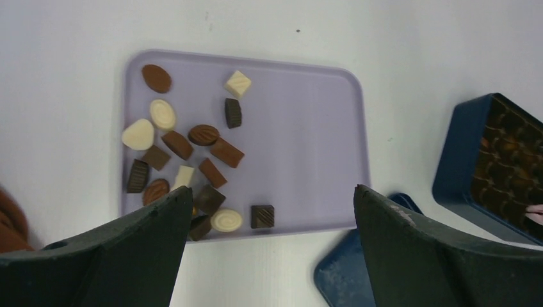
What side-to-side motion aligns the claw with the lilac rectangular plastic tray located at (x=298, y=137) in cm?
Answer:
right: 3.3 centimeters
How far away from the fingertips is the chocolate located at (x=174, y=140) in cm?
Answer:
approx. 18.9 centimeters
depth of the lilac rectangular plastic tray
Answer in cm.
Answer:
approx. 36.6 centimeters
